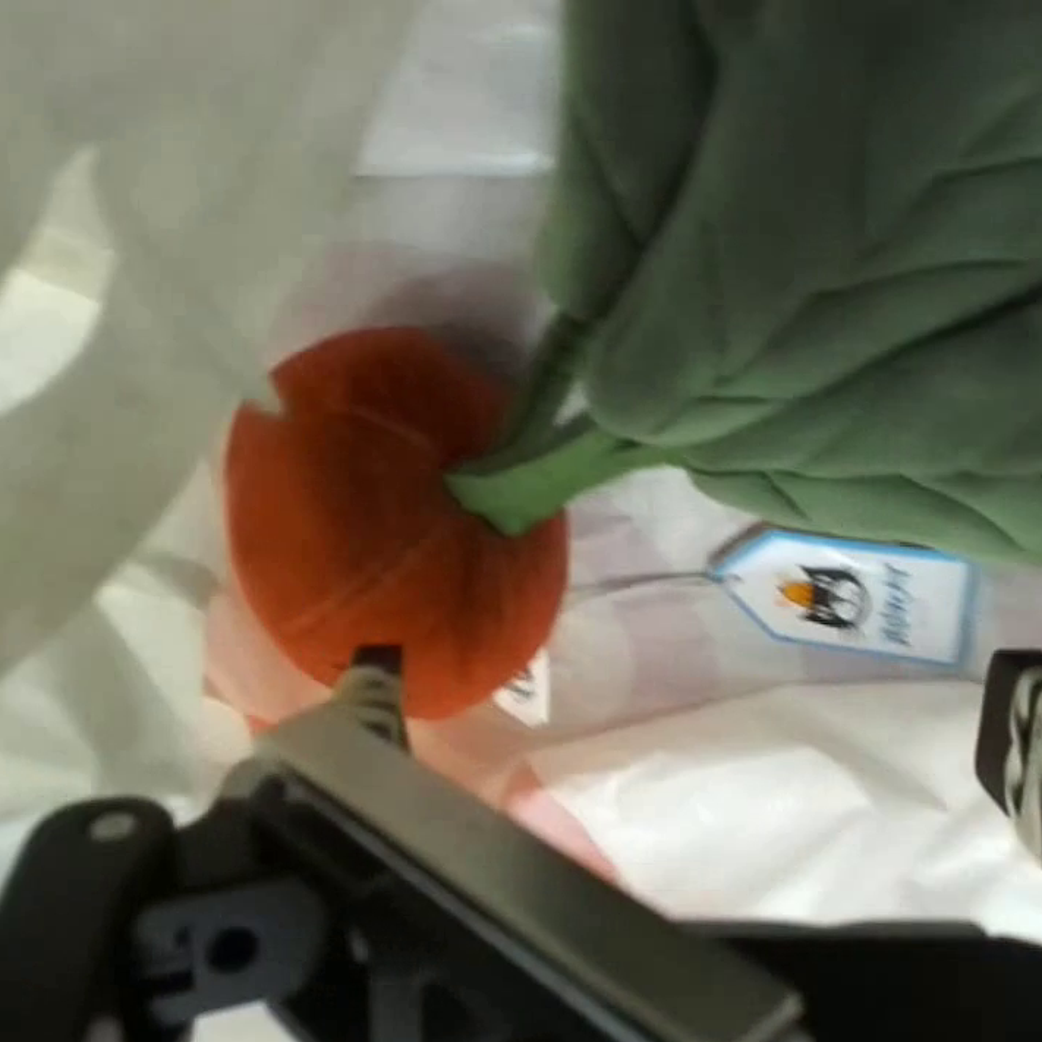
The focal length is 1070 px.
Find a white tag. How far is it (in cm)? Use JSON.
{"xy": [831, 591], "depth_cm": 21.3}
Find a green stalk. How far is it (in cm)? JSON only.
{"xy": [519, 485], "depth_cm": 18.2}
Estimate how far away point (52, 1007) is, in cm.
8.1
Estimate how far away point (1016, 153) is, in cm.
12.8
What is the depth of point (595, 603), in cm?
24.3
